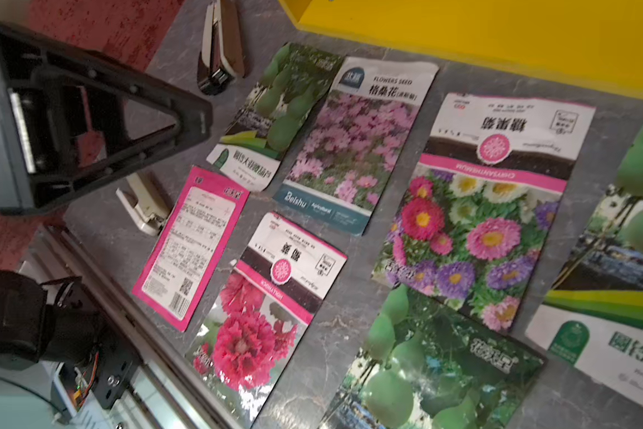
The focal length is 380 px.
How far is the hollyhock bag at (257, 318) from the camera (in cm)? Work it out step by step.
True size ≈ 17.6 cm
Opposite edges: (215, 393), (307, 232)
Apparent size = √((307 − 215)² + (393 − 232)²) = 185 px
Depth = focal length × true size ÷ apparent size = 380 × 17.6 ÷ 185 = 36.2 cm
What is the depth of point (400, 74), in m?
0.366
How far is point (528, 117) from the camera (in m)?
0.293
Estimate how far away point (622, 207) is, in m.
0.248
